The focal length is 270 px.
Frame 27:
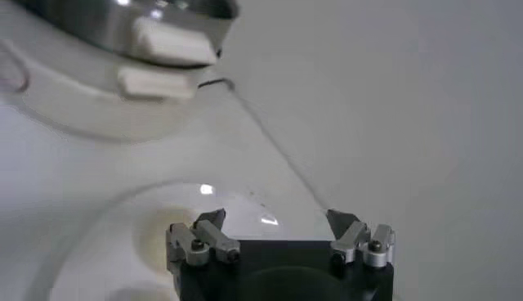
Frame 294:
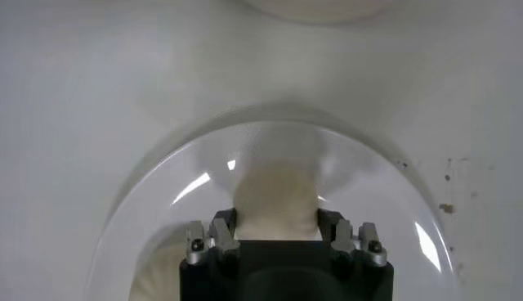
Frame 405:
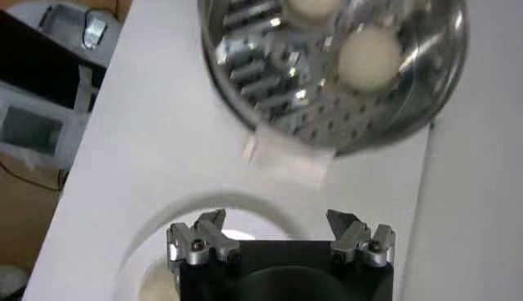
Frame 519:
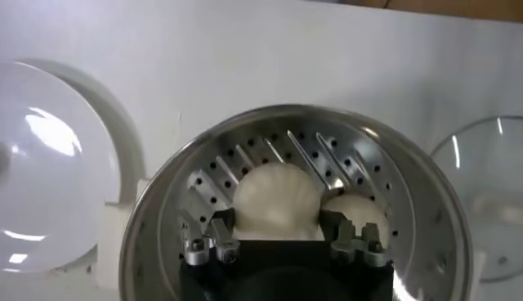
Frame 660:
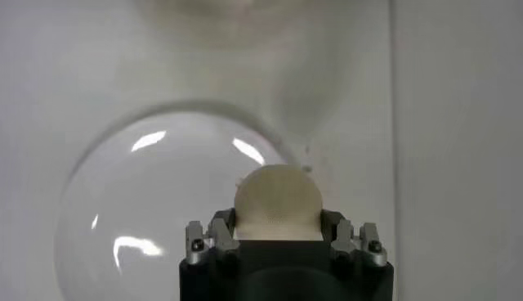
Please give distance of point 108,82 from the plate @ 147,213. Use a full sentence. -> In the real scene, point 108,82 and the plate @ 147,213 are separated by 0.178 m, point to point.
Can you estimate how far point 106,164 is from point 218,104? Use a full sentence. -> The direct distance between point 218,104 and point 106,164 works out to 0.161 m.
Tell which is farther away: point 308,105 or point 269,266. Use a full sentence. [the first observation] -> Seen from the camera, of point 308,105 and point 269,266 the further one is point 308,105.
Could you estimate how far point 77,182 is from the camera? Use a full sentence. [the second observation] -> Looking through the camera, point 77,182 is about 0.249 m away.
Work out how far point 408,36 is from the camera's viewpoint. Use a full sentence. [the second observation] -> Measured from the camera, point 408,36 is 0.265 m away.
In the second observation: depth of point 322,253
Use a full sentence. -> Relative to the camera, point 322,253 sits at a depth of 0.154 m.
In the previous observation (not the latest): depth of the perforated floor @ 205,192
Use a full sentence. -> The estimated depth of the perforated floor @ 205,192 from the camera is 0.284 m.
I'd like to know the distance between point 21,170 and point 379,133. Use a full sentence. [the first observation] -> Going straight from point 21,170 to point 379,133 covers 0.500 m.
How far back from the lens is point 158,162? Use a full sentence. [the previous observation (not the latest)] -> The distance from the camera to point 158,162 is 0.421 m.
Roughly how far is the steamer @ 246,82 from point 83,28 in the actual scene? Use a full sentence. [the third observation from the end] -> A string stretched from the steamer @ 246,82 to point 83,28 would measure 0.980 m.
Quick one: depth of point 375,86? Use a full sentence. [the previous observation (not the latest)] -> The camera's distance to point 375,86 comes out to 0.415 m.
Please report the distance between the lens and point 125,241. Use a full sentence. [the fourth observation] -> The camera is separated from point 125,241 by 0.213 m.
